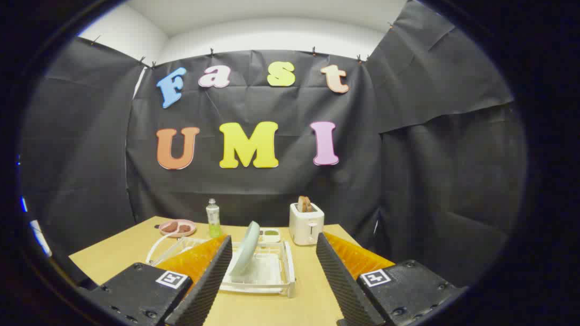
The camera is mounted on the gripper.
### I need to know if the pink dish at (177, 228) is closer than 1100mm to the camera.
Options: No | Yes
Yes

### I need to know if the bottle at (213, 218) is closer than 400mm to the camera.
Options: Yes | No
No

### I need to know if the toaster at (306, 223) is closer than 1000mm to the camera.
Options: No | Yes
Yes

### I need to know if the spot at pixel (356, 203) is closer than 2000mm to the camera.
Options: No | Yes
Yes

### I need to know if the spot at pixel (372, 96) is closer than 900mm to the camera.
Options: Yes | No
No

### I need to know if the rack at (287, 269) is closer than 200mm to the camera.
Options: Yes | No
No

